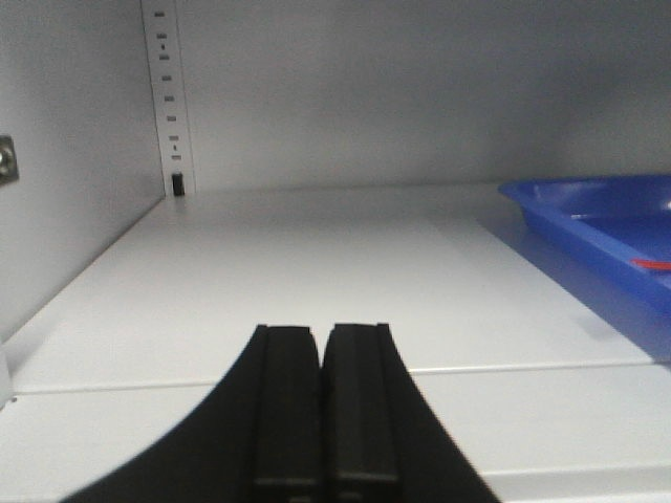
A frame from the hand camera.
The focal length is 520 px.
Can you tell how far the spot at pixel (545, 307) is from the camera? Reply in plain English. -> Roughly 26.9 cm from the viewpoint.
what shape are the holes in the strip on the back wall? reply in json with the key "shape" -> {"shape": "rectangular"}
Say which is more distant from the camera: the spot at pixel (316, 24) or the spot at pixel (192, 289). Reply in plain English. -> The more distant is the spot at pixel (316, 24).
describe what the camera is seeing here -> it's looking into a pale shelving unit or cabinet with a mostly bare white shelf. a blue tray with something red in it sits at the right edge, and a slotted strip runs up the back on the left. the dark gripper fingers poke in from the bottom.
Given the slotted rail at (168, 105) and the spot at (652, 265), return the one farther from the camera. Reply in plain English. -> The slotted rail is deeper.
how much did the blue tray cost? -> can't tell from a photo
